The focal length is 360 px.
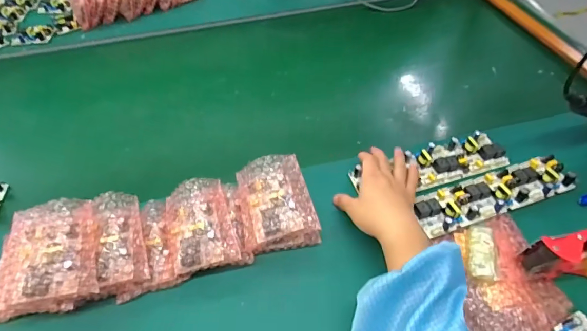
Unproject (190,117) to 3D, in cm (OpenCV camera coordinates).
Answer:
(-19.9, -9.1, 68.7)

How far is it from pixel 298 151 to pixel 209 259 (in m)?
0.26

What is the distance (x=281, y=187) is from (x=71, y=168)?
0.38 metres

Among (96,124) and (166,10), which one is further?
(166,10)

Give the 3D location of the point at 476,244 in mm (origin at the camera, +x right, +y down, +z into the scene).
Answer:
(225, 97, 439)

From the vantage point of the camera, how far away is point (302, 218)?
1.472ft

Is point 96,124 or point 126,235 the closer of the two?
point 126,235

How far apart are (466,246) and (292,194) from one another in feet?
0.75

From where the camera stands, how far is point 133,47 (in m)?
0.85

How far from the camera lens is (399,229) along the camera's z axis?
0.40 meters

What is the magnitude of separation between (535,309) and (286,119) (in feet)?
1.50

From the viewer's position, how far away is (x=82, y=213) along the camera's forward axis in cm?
42.7

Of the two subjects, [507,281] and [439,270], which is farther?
[507,281]

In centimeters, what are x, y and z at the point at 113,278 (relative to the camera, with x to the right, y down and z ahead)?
(-21.2, 13.3, 42.0)

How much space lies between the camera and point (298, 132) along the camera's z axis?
642 mm

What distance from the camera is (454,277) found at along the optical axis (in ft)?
1.18

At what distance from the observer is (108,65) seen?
80.1 centimetres

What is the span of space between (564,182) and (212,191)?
502 millimetres

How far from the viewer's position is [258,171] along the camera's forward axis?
471 millimetres

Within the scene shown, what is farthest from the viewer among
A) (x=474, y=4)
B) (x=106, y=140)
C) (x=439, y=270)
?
(x=474, y=4)

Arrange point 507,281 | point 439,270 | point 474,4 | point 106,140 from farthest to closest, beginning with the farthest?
point 474,4 > point 106,140 > point 507,281 > point 439,270

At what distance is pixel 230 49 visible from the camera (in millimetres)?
830

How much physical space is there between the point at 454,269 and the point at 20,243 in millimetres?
478
